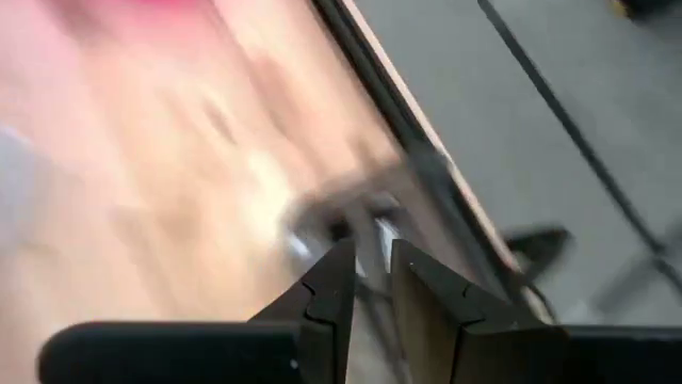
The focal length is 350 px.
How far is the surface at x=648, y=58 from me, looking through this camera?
About 1.95 m.
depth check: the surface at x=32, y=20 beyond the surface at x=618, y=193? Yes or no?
No.
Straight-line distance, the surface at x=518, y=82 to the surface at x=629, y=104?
About 0.69 m.
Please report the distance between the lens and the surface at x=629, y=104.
About 1.80 m.
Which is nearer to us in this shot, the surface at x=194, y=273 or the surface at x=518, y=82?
The surface at x=194, y=273.
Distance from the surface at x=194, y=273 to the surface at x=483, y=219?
About 0.26 m.
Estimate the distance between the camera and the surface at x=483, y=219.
About 0.33 m.
